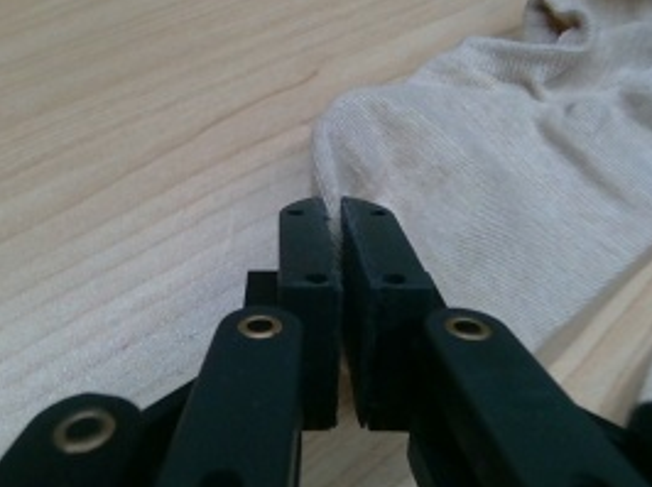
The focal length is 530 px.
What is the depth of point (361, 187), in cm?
13.1
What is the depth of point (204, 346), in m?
0.13
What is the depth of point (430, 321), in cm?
7.3
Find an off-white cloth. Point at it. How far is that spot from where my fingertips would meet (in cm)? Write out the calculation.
Where the fingertips would meet: at (325, 248), depth ≈ 11.4 cm
Off-white cloth: at (538, 152), depth ≈ 15.6 cm
Ahead = object depth - fingertip depth = 15.6 - 11.4 = 4.2 cm
Right of the fingertips ≈ 6.6 cm
Down from the fingertips ≈ -2.5 cm
Total distance = sqrt(ahead^2 + right^2 + down^2) = sqrt(4.2^2 + 6.6^2 + (-2.5)^2) = 8.2 cm
